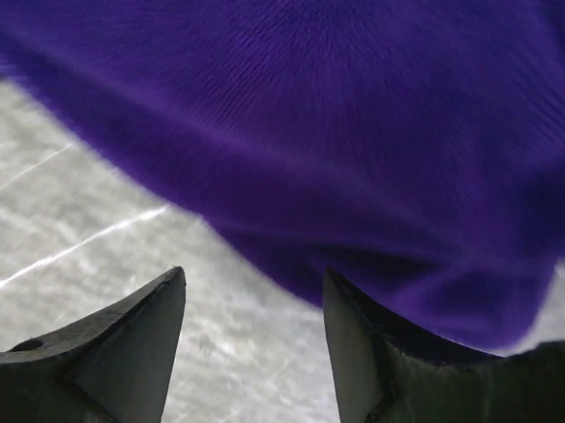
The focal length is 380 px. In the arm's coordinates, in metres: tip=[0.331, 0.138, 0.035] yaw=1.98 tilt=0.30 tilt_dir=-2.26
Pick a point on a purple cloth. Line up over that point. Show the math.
Purple cloth: pixel (375, 140)
Spot straight below the gripper: (260, 248)
Gap right in the picture ≈ 0.042 m
Gap up in the picture ≈ 0.051 m
Picture right, in the arm's axes = (cos(yaw), sin(yaw)) = (cos(1.98), sin(1.98)) = (-0.398, 0.917)
Picture up, in the arm's axes = (-sin(yaw), cos(yaw)) = (-0.917, -0.398)
Move = gap right * picture right + gap up * picture up = 0.042 * (-0.398, 0.917) + 0.051 * (-0.917, -0.398) = (-0.063, 0.018) m
New position = tip + move = (0.331, 0.138) + (-0.063, 0.018) = (0.268, 0.156) m
Length of the move = sqrt((-0.063)^2 + 0.018^2) = 0.066 m
Lined up before the move (within 0.02 m)? 0.066 >= 0.02, so no
